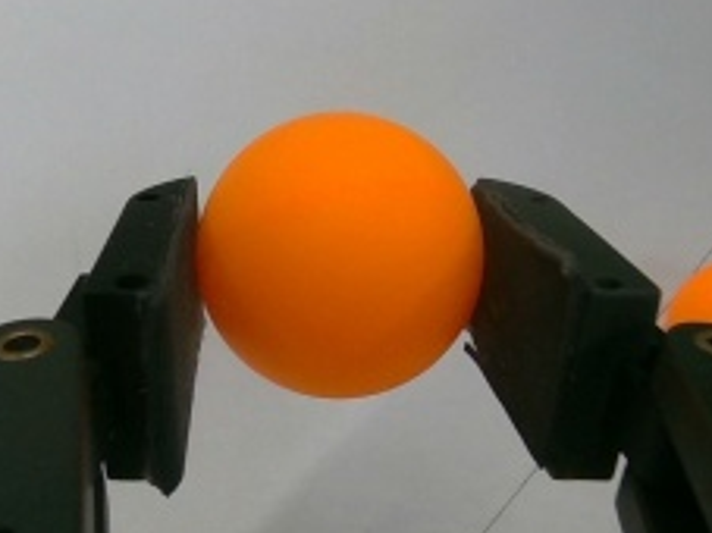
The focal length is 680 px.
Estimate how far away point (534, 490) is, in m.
0.182
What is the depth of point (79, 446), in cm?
6.3
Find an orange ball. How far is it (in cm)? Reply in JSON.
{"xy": [340, 224], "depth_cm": 9.4}
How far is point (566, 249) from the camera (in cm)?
8.7
